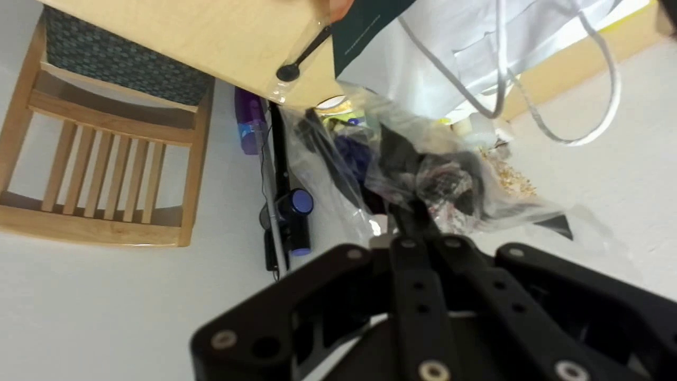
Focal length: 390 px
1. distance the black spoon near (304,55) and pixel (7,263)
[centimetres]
approximately 87.3 cm
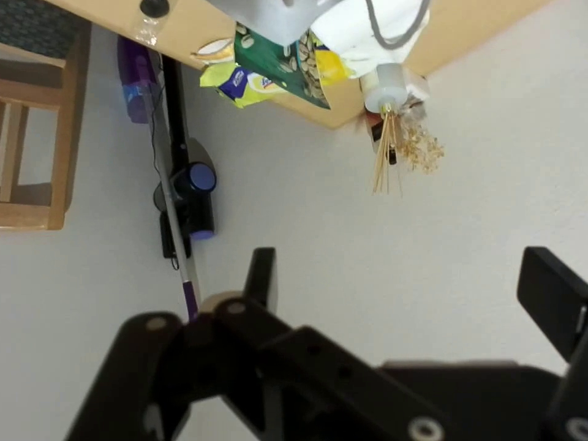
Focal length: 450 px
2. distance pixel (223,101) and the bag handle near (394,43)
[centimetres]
approximately 73.6 cm
